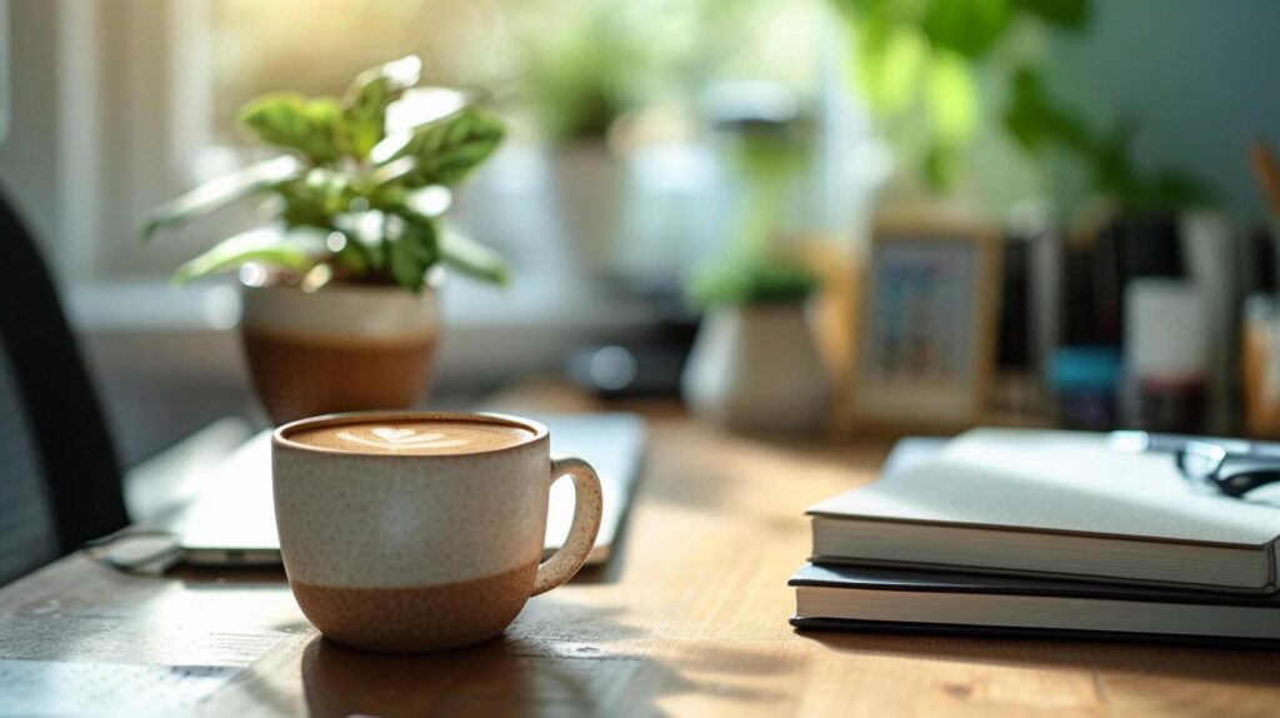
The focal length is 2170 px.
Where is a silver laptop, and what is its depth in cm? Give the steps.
Pixel: (254, 509)
Edge pixels: (176, 520), (641, 459)
Size in the image = √((641 − 176)² + (520 − 459)²) = 469 px
True size ≈ 25.4 cm
Depth = focal length × true size ÷ size in the image = 2170 × 25.4 ÷ 469 = 117.5 cm
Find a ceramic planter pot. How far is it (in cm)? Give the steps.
Pixel: (338, 348)
Edge pixels: (246, 350), (435, 343)
Size in the image = √((435 − 246)² + (350 − 343)²) = 189 px
True size ≈ 11.0 cm
Depth = focal length × true size ÷ size in the image = 2170 × 11.0 ÷ 189 = 126.3 cm
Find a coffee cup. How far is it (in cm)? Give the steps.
Pixel: (423, 525)
Edge pixels: (276, 525), (599, 522)
Size in the image = √((599 − 276)² + (525 − 522)²) = 323 px
True size ≈ 13.8 cm
Depth = focal length × true size ÷ size in the image = 2170 × 13.8 ÷ 323 = 92.7 cm
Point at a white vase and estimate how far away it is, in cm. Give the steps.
Pixel: (758, 370)
Edge pixels: (693, 349), (830, 393)
Size in the image = √((830 − 693)² + (393 − 349)²) = 144 px
True size ≈ 10.3 cm
Depth = focal length × true size ÷ size in the image = 2170 × 10.3 ÷ 144 = 155.2 cm
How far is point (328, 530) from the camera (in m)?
0.924
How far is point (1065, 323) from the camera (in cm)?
157.1
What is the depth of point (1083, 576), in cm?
98.4
